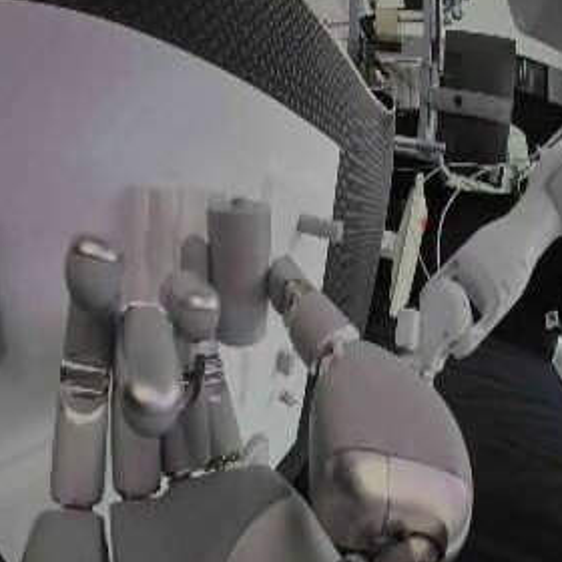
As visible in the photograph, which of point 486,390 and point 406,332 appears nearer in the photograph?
point 406,332

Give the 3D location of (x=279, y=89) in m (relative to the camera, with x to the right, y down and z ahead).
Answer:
(0.002, -0.132, 0.215)

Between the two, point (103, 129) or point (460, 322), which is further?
point (460, 322)

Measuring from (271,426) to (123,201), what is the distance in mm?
293

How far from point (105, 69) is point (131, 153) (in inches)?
1.44

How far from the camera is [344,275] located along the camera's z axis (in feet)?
1.535

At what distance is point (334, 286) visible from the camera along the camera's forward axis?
1.408ft

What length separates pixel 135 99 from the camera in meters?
0.113

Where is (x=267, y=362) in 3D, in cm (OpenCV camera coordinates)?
(-1.3, 6.9, 28.4)

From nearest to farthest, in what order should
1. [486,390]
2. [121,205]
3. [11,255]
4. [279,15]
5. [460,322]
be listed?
[11,255] → [121,205] → [279,15] → [460,322] → [486,390]

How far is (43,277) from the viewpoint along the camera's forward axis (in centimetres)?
9.1

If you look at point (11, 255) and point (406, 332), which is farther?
point (406, 332)

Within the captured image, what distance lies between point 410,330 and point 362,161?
22.8 centimetres

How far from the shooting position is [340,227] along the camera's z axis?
246 mm

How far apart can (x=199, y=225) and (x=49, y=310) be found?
0.318ft

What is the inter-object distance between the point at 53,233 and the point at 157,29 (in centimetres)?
10.1

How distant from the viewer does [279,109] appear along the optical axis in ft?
0.701

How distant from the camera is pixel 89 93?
3.65 inches

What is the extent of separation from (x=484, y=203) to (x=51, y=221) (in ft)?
6.826

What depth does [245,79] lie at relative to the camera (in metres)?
0.179

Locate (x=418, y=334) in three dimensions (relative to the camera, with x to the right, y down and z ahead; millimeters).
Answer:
(203, 59, 372)

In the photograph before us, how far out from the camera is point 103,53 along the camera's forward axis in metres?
0.093

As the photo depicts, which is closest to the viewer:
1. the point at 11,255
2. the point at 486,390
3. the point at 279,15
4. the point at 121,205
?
the point at 11,255
